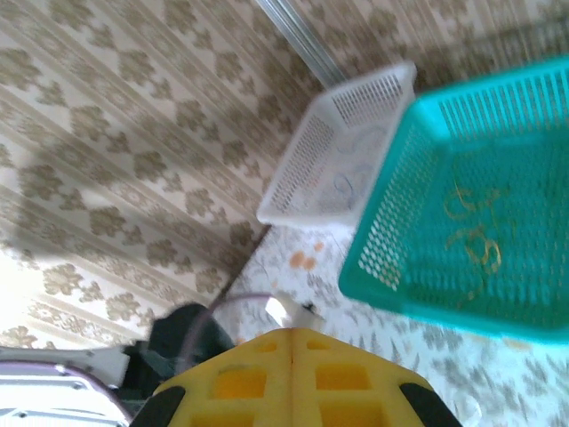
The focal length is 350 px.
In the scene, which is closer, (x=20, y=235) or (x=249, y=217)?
(x=20, y=235)

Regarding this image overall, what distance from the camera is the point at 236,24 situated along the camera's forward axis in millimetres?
762

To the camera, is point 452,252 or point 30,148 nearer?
point 452,252

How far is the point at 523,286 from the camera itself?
0.399 meters

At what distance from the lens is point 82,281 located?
2.297ft

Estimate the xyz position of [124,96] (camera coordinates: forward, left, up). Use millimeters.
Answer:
(677, 319, 229)

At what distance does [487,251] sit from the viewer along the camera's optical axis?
447 mm

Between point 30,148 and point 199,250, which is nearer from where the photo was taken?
point 30,148

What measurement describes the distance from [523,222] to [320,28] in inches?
24.12

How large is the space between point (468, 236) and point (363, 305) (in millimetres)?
183

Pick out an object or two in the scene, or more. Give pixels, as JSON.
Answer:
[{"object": "brown-yellow cables", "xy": [471, 233]}]

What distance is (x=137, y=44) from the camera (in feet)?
2.201

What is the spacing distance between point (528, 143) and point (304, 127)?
42.8cm

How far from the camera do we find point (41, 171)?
24.76 inches

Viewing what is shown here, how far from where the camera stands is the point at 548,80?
0.434 m

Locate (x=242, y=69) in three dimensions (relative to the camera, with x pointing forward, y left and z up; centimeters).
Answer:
(79.1, 10.2, 32.8)

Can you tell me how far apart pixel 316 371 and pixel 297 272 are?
615 millimetres

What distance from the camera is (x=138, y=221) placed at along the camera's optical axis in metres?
0.736
